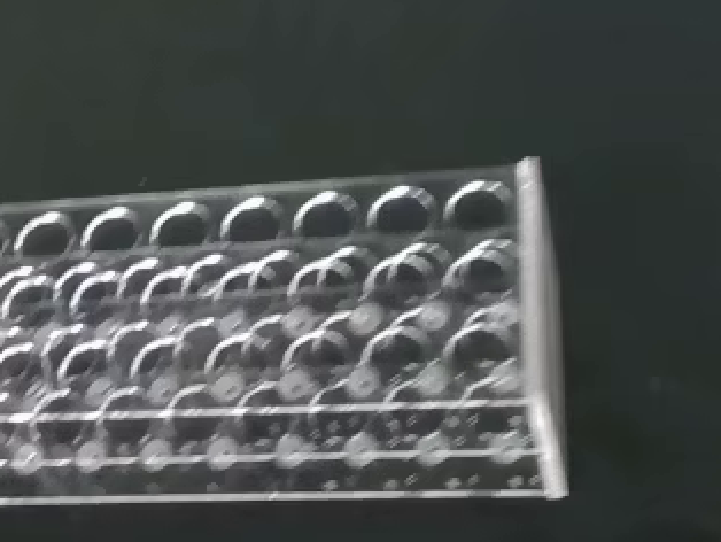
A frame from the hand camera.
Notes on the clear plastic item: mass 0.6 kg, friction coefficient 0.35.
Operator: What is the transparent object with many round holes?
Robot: It looks like a clear plastic rack for holding tubes.
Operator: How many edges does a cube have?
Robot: 12 edges
Operator: Measure how far the surface at 292,297 and the rack near 198,336 are from each other.
Robot: 3.4 centimetres
Operator: I'd like the distance from the camera to the rack near 198,336.
Robot: 45.3 centimetres
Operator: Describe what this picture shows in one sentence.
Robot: A clear plastic rack with rows of round holes sits on a plain dark surface, with its left side running out of view.
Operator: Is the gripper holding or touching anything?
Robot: No gripper can be seen in the photo, and nothing is seen being held.
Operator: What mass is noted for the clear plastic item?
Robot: 0.6 kg
